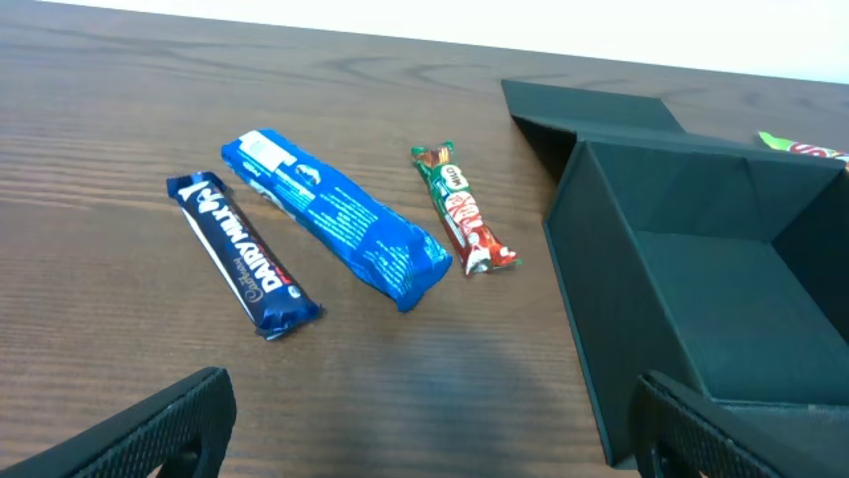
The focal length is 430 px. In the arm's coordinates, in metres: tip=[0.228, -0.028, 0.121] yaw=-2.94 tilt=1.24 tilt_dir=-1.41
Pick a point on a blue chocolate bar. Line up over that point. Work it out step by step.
Blue chocolate bar: at (393, 254)
Going straight down, the gripper lands: below the image
Offset right in the image ≈ -0.007 m
Offset up in the image ≈ 0.131 m
Image right, in the arm's axes = (cos(yaw), sin(yaw)) = (cos(-2.94), sin(-2.94)) = (-0.980, -0.200)
Image up, in the arm's axes = (-sin(yaw), cos(yaw)) = (0.200, -0.980)
Move = offset right * image right + offset up * image up = -0.007 * (-0.980, -0.200) + 0.131 * (0.200, -0.980) = (0.033, -0.127) m
New position = tip + move = (0.228, -0.028) + (0.033, -0.127) = (0.261, -0.155) m
Distance to move = sqrt(0.033^2 + (-0.127)^2) = 0.131 m
Lined up to begin with (within 0.02 m)? 0.131 >= 0.02, so no
